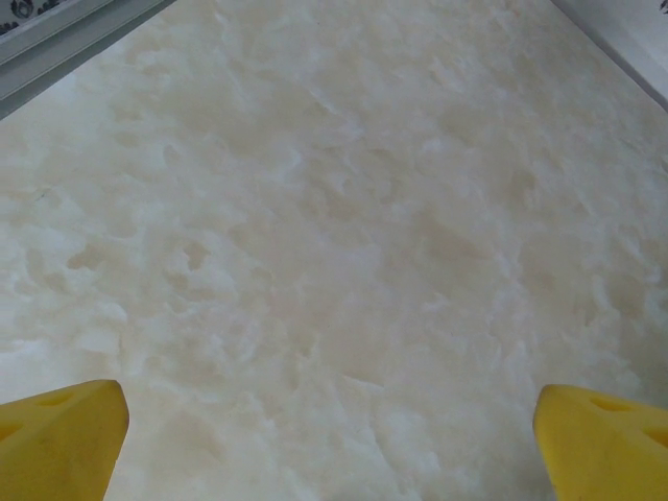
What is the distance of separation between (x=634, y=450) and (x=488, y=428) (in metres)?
0.183

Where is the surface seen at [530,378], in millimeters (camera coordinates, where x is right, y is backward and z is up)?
(124, -248, -76)

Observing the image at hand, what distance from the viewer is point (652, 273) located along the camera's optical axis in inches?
12.15

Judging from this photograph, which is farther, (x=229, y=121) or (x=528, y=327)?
(x=528, y=327)

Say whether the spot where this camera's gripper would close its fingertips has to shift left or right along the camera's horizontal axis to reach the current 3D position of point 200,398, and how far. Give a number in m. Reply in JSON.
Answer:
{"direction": "left", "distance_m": 0.059}

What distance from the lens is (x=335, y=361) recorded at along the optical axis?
212 mm

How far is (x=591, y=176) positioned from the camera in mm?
315

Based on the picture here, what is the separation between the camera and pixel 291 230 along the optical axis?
0.223 metres

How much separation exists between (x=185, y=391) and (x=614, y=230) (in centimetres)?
31.7

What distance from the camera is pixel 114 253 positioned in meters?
0.191

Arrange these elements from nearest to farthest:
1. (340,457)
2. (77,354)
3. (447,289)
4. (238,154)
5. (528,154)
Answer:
(77,354) < (340,457) < (238,154) < (447,289) < (528,154)

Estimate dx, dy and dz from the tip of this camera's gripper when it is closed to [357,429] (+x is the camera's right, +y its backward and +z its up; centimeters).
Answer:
(1.5, -11.3, -5.4)

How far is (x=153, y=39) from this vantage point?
227 millimetres

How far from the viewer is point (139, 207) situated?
201 millimetres

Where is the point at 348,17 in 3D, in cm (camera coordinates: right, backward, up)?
(1.4, -27.7, 16.1)

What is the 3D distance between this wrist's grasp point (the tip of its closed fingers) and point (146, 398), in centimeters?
12.2

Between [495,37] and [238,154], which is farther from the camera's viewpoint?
[495,37]

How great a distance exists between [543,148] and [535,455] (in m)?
0.212

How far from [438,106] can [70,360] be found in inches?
10.29

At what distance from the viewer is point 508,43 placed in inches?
12.82

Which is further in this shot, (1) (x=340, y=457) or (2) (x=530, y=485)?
(2) (x=530, y=485)

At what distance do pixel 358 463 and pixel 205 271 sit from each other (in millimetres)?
122

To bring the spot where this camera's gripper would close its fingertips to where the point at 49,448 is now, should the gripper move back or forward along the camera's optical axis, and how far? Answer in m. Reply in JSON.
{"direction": "back", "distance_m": 0.024}

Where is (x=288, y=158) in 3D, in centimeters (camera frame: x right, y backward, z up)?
(-2.2, -23.4, 5.5)

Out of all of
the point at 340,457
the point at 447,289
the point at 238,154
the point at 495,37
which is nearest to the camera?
the point at 340,457

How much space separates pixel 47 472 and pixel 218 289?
0.135 metres

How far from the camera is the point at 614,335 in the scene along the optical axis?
0.917 feet
